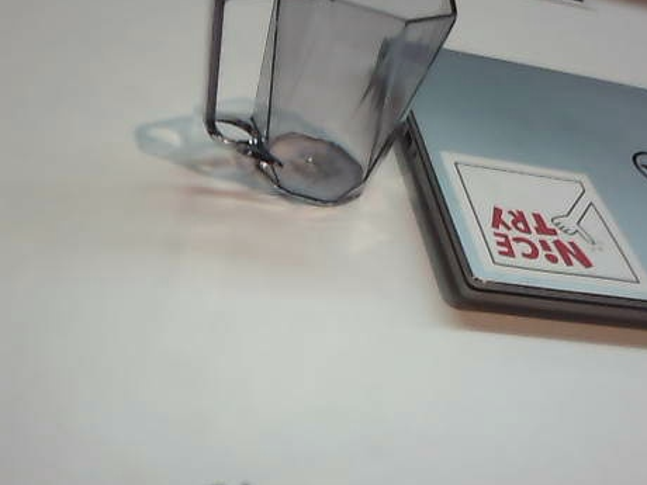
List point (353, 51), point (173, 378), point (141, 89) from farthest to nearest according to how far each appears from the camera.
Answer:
point (141, 89) > point (353, 51) > point (173, 378)

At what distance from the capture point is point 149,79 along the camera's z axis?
14.43 inches

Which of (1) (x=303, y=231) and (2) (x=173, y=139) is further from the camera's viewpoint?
(2) (x=173, y=139)

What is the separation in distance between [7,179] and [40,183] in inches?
0.53

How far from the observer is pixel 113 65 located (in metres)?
0.366

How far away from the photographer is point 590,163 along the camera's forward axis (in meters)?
0.387

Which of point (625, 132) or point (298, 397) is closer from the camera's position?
point (298, 397)

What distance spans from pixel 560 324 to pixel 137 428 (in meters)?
0.200

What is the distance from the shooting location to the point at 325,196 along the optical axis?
0.320m

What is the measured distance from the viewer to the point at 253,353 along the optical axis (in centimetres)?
24.5

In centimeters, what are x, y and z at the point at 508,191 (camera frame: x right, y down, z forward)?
(9.7, -2.6, 34.1)

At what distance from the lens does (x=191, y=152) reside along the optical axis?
0.328 metres

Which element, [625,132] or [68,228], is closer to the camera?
[68,228]

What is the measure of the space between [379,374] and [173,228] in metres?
0.111

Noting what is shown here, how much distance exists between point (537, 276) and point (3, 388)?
8.82 inches

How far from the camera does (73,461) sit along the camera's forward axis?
0.645 ft

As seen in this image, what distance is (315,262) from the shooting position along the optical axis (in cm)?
29.2

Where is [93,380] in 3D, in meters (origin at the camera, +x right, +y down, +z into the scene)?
(-0.080, 0.048, 0.219)

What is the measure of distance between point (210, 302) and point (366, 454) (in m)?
0.086

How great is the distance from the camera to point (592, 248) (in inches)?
12.73

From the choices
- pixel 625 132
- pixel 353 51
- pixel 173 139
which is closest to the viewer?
pixel 353 51

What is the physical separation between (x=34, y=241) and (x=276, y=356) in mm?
110

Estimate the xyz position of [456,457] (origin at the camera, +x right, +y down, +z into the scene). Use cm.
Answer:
(4.9, 7.9, 23.6)
